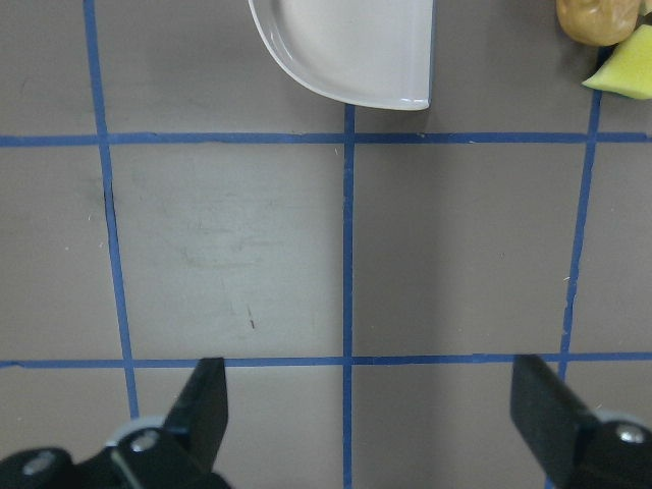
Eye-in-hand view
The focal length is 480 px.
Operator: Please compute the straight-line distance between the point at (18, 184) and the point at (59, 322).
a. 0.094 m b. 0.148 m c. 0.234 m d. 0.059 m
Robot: b. 0.148 m
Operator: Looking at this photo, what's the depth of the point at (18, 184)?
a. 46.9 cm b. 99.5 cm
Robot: a. 46.9 cm
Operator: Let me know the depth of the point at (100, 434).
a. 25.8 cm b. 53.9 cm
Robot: b. 53.9 cm
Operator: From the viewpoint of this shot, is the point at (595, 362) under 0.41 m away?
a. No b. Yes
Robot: a. No
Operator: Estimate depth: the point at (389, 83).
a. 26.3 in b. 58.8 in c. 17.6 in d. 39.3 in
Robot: c. 17.6 in
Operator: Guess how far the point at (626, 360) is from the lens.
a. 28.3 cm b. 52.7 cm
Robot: b. 52.7 cm
